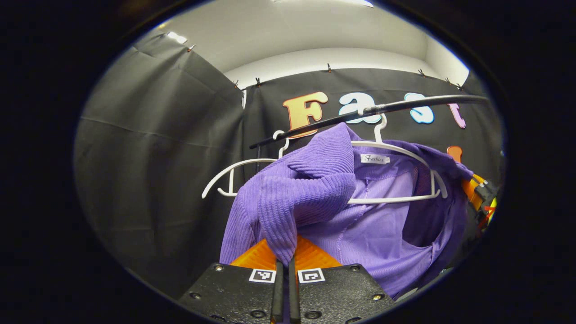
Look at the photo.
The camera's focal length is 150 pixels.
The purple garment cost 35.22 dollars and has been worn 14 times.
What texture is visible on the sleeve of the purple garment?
Ribbed, like corduroy
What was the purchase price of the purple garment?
The price of the garment cannot be determined from the photo.
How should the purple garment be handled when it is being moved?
It should be gripped gently by a fold of the fabric so that it is not stretched or torn.
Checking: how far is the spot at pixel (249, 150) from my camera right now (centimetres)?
About 91.1 cm from the camera.
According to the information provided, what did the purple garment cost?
The purple garment cost 35.22 dollars.
